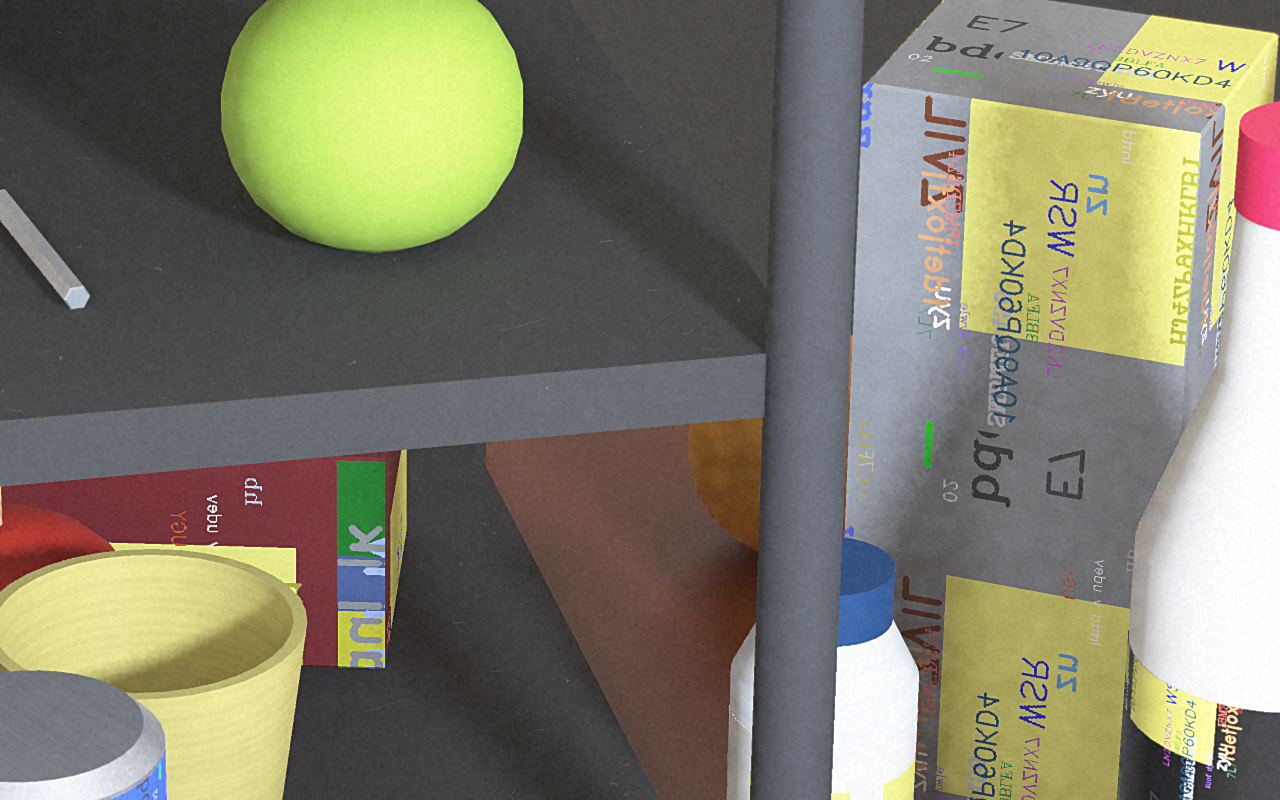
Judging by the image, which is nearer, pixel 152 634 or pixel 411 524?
pixel 152 634

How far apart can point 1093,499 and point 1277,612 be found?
0.150 metres

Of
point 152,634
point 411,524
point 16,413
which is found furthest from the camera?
point 411,524

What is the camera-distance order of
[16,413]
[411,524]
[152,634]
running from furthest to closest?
[411,524] → [152,634] → [16,413]

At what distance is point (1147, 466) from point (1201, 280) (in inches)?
1.79

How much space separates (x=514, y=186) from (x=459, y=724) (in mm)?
174

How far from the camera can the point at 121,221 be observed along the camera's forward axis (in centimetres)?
108.0

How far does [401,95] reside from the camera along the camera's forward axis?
1032 mm

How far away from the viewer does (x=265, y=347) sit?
3.354 feet

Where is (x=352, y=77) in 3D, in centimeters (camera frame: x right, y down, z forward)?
(-5.9, -6.6, 103.2)

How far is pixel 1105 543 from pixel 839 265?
0.177 meters

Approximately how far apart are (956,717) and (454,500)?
191 mm

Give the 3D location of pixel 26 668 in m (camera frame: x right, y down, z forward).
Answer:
(-0.136, 0.059, 1.112)

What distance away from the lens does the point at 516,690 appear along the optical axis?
123.7cm

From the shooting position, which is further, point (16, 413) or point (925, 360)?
point (925, 360)

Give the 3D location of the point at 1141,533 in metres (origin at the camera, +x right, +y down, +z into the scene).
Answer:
(0.104, 0.028, 1.039)

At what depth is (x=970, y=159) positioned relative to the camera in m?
1.137

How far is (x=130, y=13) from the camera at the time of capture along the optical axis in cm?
119.4

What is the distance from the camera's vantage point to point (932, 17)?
117.9cm

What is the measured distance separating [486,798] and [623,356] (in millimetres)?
199

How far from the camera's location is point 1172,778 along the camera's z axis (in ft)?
3.412

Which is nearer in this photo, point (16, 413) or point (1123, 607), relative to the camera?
point (16, 413)

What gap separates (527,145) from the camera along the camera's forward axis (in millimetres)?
1124
